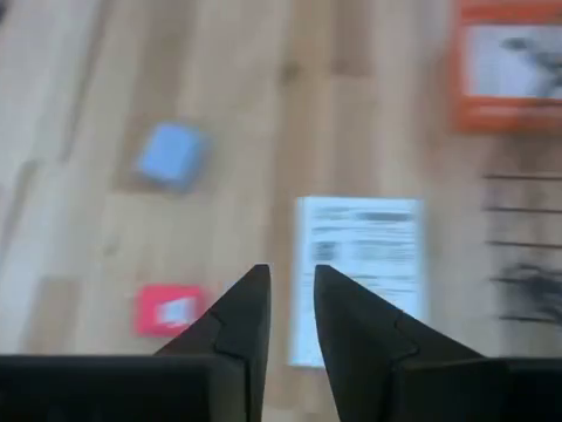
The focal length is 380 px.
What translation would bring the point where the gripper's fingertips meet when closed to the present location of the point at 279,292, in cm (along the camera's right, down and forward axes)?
(-0.5, 3.8, 15.7)

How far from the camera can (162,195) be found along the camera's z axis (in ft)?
0.978

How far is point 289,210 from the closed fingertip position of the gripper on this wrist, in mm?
179

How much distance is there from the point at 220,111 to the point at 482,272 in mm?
232

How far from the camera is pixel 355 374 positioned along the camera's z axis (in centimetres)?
7.5

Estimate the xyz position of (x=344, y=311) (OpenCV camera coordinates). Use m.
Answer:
(0.013, 0.021, 0.080)

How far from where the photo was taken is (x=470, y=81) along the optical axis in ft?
0.990

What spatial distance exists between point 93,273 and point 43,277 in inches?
1.59

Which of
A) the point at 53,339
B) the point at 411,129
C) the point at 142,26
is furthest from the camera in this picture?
the point at 142,26

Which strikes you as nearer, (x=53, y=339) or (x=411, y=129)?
(x=53, y=339)

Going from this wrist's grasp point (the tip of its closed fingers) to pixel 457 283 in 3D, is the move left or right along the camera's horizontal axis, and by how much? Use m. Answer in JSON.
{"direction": "right", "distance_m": 0.114}

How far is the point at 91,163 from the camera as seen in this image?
0.312 meters

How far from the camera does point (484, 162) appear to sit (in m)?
0.290

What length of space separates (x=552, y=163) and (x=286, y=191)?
193mm

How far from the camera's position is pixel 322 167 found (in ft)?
0.977

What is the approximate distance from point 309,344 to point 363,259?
0.064 metres

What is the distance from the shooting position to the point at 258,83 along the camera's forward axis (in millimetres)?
328

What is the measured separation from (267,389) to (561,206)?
23.7 centimetres

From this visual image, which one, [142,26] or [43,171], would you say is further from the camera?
[142,26]

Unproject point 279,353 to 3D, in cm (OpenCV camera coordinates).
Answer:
(-0.2, 9.5, 25.3)

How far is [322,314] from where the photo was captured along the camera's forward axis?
3.73 inches

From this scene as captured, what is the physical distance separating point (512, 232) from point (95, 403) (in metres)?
0.295

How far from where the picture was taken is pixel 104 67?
1.137 feet

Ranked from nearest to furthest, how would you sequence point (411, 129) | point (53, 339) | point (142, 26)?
1. point (53, 339)
2. point (411, 129)
3. point (142, 26)

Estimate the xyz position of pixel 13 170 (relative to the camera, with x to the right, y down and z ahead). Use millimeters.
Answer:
(-233, -35, 315)

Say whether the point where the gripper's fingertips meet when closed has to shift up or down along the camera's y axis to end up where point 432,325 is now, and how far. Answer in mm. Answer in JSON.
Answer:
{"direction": "down", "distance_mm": 55}
